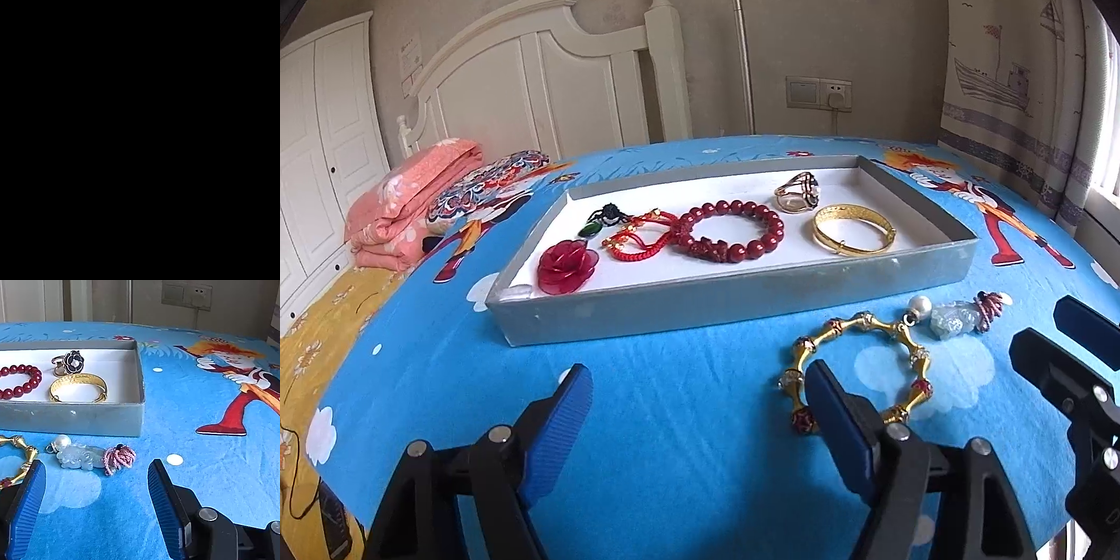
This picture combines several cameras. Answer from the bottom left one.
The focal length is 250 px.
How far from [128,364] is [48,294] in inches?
29.75

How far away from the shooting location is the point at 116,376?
0.299 meters

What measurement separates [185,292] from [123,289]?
226 mm

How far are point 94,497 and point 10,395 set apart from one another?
0.156 m

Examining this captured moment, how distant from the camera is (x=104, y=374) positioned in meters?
0.302

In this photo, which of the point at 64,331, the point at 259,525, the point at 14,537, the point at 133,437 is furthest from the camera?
the point at 64,331

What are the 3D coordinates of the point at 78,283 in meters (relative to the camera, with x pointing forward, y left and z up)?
(0.784, 0.206, 0.493)

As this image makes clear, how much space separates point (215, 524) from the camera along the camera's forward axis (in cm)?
7.6

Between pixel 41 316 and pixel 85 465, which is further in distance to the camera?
pixel 41 316

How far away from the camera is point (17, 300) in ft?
2.941

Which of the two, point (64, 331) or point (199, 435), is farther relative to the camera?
point (64, 331)

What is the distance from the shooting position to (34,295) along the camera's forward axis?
0.866m

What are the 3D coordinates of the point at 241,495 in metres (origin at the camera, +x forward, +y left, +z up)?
(0.163, -0.074, -0.054)

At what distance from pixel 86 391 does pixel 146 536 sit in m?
0.175

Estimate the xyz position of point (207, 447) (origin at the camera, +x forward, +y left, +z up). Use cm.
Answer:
(20.6, -5.7, -2.3)

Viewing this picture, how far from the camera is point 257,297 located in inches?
27.93

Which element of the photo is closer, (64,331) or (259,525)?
(259,525)

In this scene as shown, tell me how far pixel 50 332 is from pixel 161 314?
490 mm

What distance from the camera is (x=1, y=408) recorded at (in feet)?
0.607

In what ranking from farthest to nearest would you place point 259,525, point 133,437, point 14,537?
1. point 133,437
2. point 259,525
3. point 14,537

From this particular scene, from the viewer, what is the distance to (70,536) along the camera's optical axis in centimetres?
12.9

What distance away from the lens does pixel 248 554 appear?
0.072m

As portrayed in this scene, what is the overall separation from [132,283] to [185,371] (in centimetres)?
55.4
